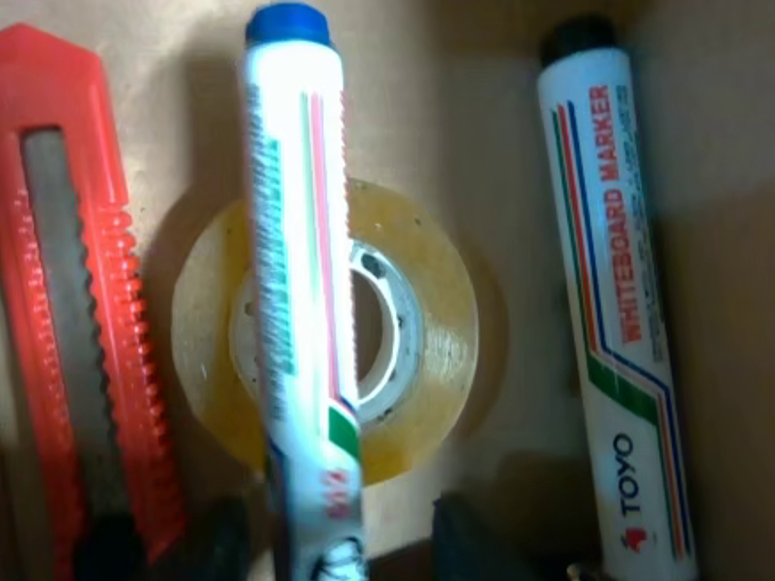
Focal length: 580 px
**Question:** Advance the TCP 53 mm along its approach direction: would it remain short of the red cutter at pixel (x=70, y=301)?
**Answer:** no

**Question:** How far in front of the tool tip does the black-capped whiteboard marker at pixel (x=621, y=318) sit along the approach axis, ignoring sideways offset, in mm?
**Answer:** Around 21 mm to go.

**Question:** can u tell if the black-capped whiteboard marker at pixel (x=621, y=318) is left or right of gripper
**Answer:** Right, as far as I can tell.

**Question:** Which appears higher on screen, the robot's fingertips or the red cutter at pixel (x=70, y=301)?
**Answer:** The red cutter at pixel (x=70, y=301) is higher in the image.

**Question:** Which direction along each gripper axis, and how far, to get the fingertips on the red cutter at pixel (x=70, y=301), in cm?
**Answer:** Shift 4.8 cm to the left, 2.8 cm up and 2.7 cm forward.

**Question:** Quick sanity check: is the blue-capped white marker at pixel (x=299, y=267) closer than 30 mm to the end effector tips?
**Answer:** no

